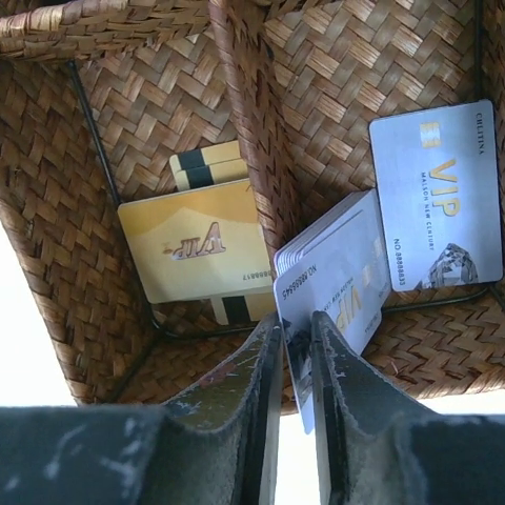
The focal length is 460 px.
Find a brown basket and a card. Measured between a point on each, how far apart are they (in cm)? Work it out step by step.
Brown basket: pixel (208, 94), depth ~ 21.2 cm
Card: pixel (431, 144), depth ~ 20.5 cm
Gap across the image ~ 10.5 cm
Depth gap = 21.2 - 20.5 = 0.7 cm
Straight-line distance = sqrt(gap across the image**2 + depth gap**2) = sqrt(10.5**2 + 0.7**2) = 10.5 cm
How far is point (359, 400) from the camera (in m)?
0.078
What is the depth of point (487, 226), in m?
0.212
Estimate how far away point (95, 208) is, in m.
0.217
